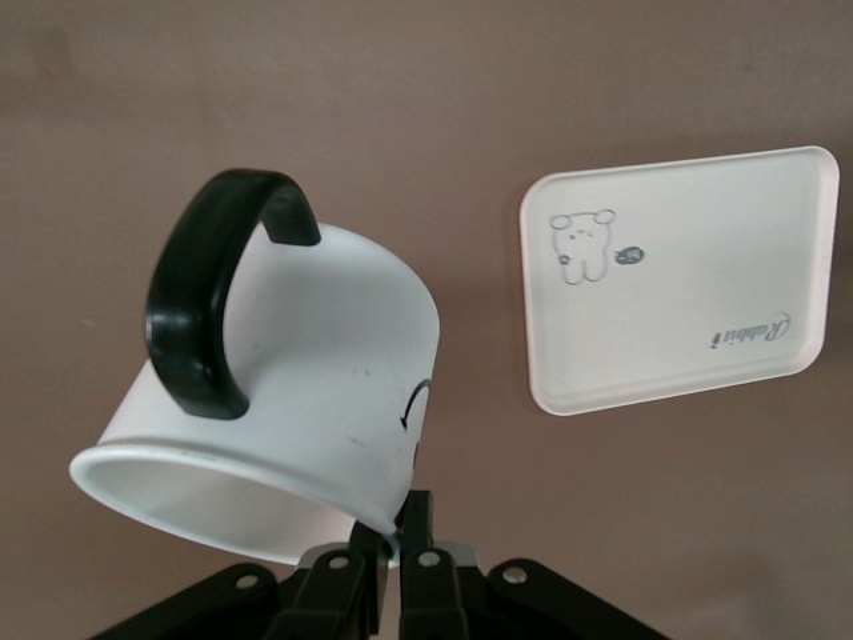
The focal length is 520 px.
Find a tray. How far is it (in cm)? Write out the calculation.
Position in the image: (680, 280)
Opposite edges: (672, 161), (697, 390)
Span in the image = √((697 - 672)² + (390 - 161)²) = 230 px
True span ≈ 22.2 cm
Depth = focal length × true span / span in the image = 520 × 22.2 / 230 = 50.2 cm
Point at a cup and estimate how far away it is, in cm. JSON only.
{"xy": [293, 386], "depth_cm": 13.8}
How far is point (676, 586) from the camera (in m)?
0.568
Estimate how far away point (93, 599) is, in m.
0.462
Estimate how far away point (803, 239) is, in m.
0.488
